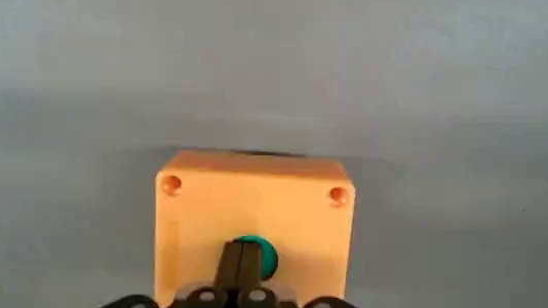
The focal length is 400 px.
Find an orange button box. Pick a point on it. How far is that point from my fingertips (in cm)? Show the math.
Where the fingertips would meet: at (244, 264), depth ≈ 15.6 cm
Orange button box: at (252, 208), depth ≈ 16.7 cm
Forward = object depth - fingertip depth = 16.7 - 15.6 = 1.1 cm
Right of the fingertips ≈ 0.3 cm
Down from the fingertips ≈ -2.0 cm
Total distance = √(forward² + right² + down²) = √(1.1² + 0.3² + (-2.0)²) = 2.3 cm
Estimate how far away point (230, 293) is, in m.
0.120
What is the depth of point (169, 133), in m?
0.228
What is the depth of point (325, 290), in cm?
17.0
